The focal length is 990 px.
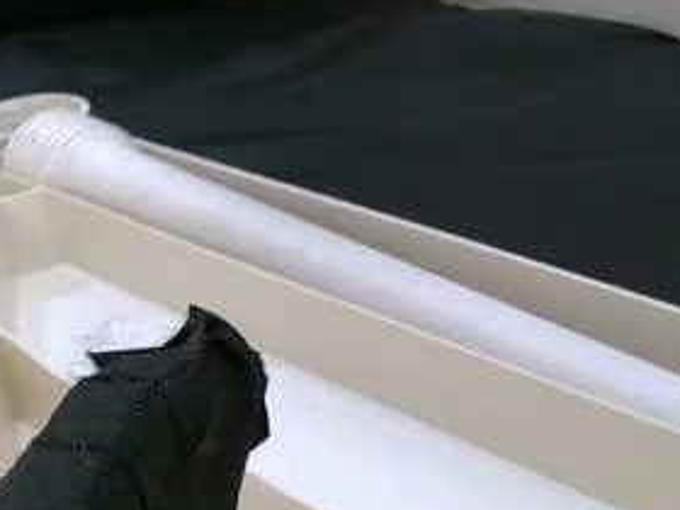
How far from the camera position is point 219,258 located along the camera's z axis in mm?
331

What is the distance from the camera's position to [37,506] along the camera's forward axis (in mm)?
72

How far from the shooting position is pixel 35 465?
0.251ft

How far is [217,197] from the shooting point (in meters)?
0.363

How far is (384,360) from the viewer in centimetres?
28.8

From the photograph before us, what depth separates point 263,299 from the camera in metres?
0.320

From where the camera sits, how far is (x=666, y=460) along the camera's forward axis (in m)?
0.228

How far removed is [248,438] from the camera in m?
0.101

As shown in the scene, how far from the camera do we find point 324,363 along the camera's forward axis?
1.007ft
